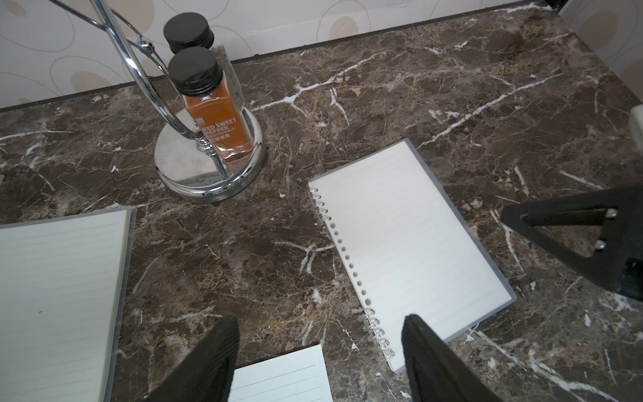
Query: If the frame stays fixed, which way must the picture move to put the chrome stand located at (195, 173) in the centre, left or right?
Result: right
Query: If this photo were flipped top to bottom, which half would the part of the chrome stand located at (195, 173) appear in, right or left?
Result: left
